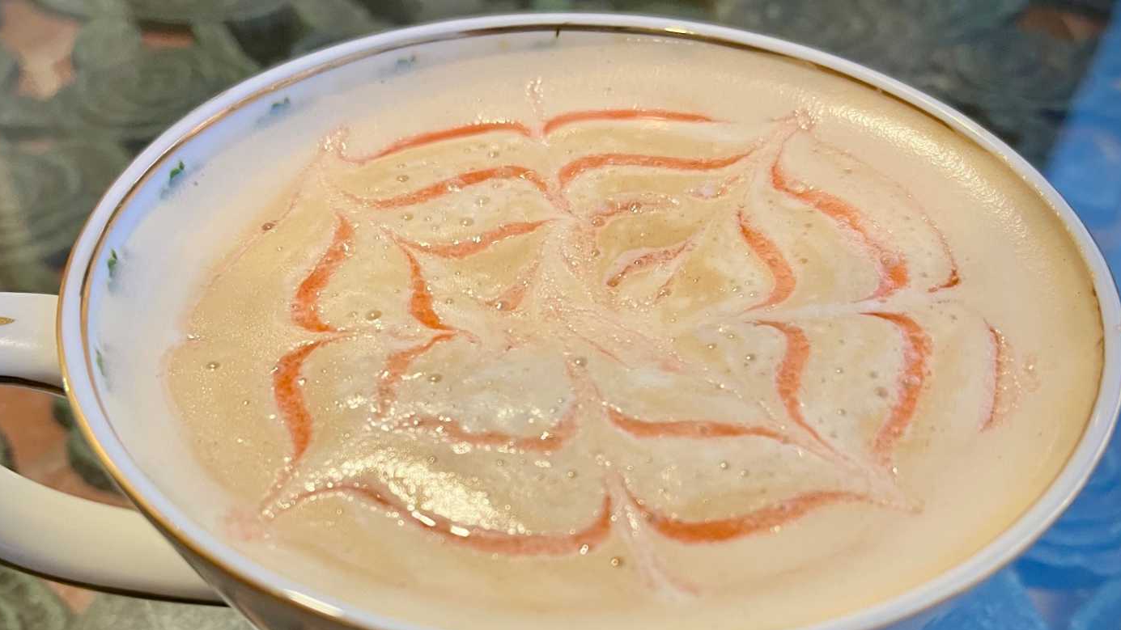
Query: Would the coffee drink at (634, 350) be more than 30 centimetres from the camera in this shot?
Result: no
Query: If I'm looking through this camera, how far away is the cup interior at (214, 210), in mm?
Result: around 152 millimetres
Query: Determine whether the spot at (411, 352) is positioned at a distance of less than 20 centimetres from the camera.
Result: yes
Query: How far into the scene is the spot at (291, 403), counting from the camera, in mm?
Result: around 133 millimetres
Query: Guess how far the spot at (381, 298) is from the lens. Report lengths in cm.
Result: around 14.5 centimetres
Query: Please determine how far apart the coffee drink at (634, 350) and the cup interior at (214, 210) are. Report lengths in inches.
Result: around 1.8 inches
